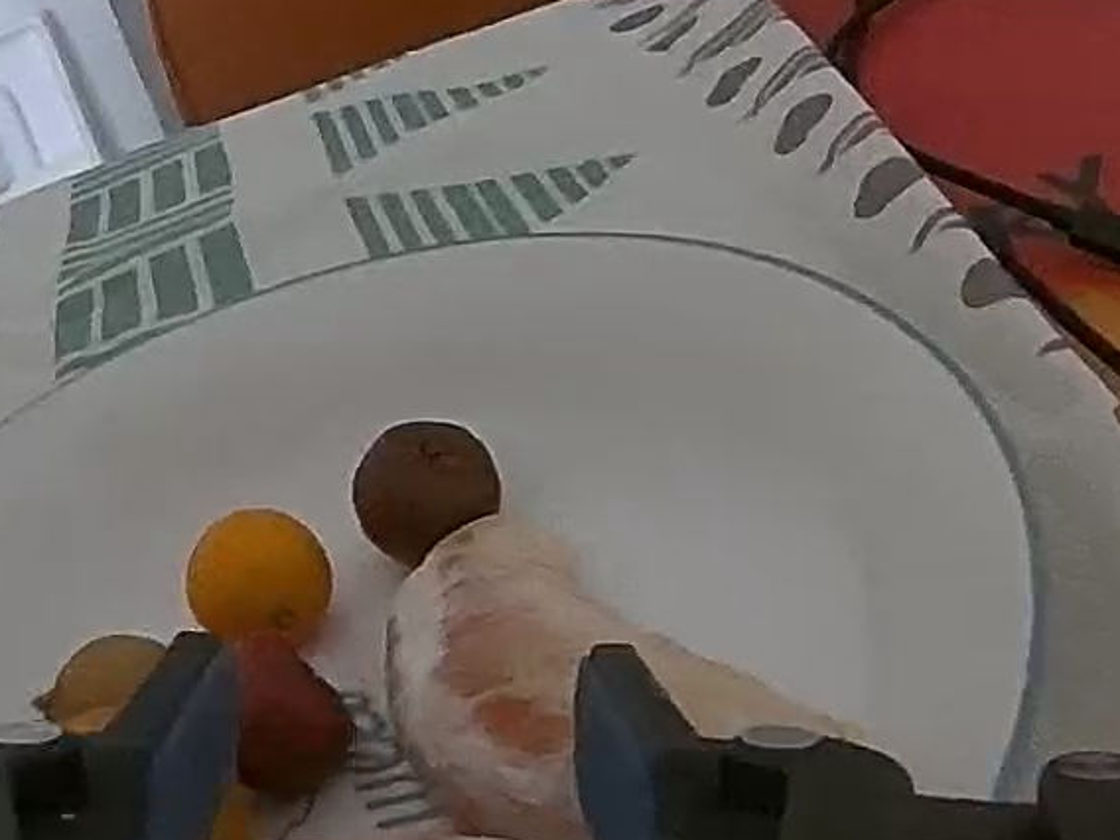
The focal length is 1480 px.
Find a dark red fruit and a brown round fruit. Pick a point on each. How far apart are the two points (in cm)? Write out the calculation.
Dark red fruit: pixel (288, 718), depth ≈ 20.8 cm
Brown round fruit: pixel (426, 491), depth ≈ 24.9 cm
Offset in the image plane ≈ 3.5 cm
Depth offset = 24.9 − 20.8 = 4.1 cm
Distance = √(offset in the image plane² + depth offset²) = √(3.5² + 4.1²) = 5.4 cm
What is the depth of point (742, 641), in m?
0.206
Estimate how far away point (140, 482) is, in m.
0.276
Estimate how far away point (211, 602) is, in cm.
24.0
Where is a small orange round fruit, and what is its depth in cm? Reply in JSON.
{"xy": [259, 570], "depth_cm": 23.8}
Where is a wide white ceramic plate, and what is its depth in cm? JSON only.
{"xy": [850, 438], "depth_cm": 20.9}
